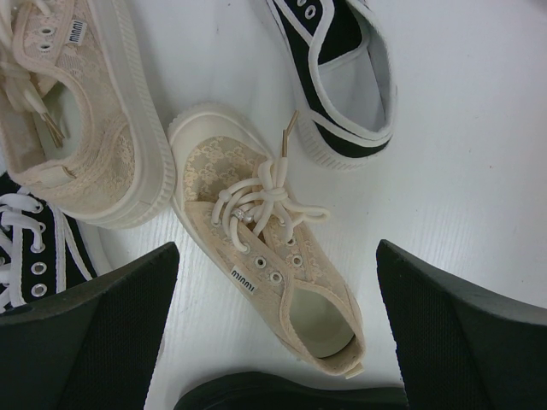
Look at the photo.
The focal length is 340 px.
Shifting my gaze from the black-trimmed shoe seen at (344, 89) to the beige shoe seen at (234, 205) in this shot, do my eyes move left or right?
A. left
B. right
-> A. left
If x increases rightward in the image, is the image x of the black-trimmed shoe seen at (344, 89) minus the image x of the beige shoe seen at (234, 205) negative or positive?
A. positive
B. negative
-> A. positive
